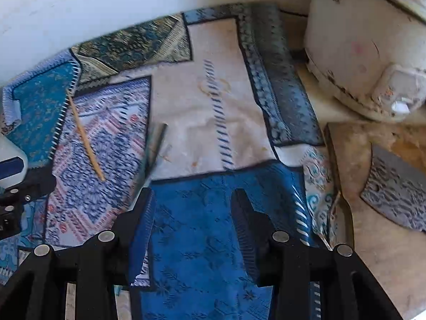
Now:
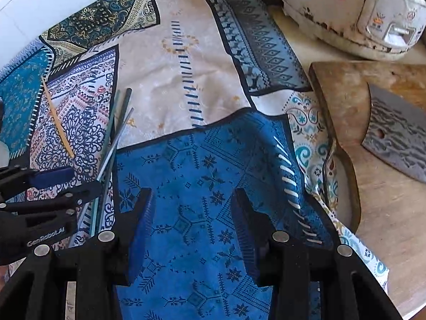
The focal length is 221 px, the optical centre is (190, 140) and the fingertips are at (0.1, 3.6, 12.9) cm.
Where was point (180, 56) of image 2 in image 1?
[214, 99]
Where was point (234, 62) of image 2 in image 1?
[263, 114]
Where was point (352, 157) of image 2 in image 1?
[352, 206]
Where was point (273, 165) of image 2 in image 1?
[290, 209]
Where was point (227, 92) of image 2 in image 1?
[256, 142]
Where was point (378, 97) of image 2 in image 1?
[378, 156]
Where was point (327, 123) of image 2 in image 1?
[334, 176]
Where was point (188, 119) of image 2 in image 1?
[220, 162]
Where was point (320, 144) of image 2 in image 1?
[327, 193]
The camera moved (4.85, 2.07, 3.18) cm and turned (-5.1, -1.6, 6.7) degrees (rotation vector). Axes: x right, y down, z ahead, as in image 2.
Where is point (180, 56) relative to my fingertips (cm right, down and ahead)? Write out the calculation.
In image 1: (214, 99)
Lens distortion: small
Without the rotation = (214, 99) rotated by (5.1, 1.6, -6.7) degrees = (215, 75)
Parallax in x = 215 − 180 = 35 px
Pixels from centre = 215 − 190 = 25 px
Depth = (focal length × move right − pixels from centre × move ahead) / parallax = (221 × 4.85 − 25 × 3.18) / 35 = (1071.85 − 79.5) / 35 = 992.35 / 35 = 28.4 cm
Right of the camera ≈ -1.3 cm
Down from the camera ≈ -11.4 cm
Offset = (right, down, depth) − fingertips = (-1.3, -11.4, 28.4) − (0.1, 3.6, 12.9) = (-1.4, -15.0, 15.5) cm
Between the fingers? no
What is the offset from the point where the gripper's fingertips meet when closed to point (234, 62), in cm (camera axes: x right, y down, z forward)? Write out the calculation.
In image 1: (263, 114)
Lens distortion: small
Without the rotation = (263, 114) rotated by (5.1, 1.6, -6.7) degrees = (266, 84)
Parallax in x = 266 − 234 = 32 px
Pixels from centre = 266 − 190 = 76 px
Depth = (focal length × move right − pixels from centre × move ahead) / parallax = (221 × 4.85 − 76 × 3.18) / 32 = (1071.85 − 241.68) / 32 = 830.17 / 32 = 25.9 cm
Right of the camera ≈ 5.4 cm
Down from the camera ≈ -9.8 cm
Offset = (right, down, depth) − fingertips = (5.4, -9.8, 25.9) − (0.1, 3.6, 12.9) = (5.3, -13.4, 13.0) cm
Between the fingers? no
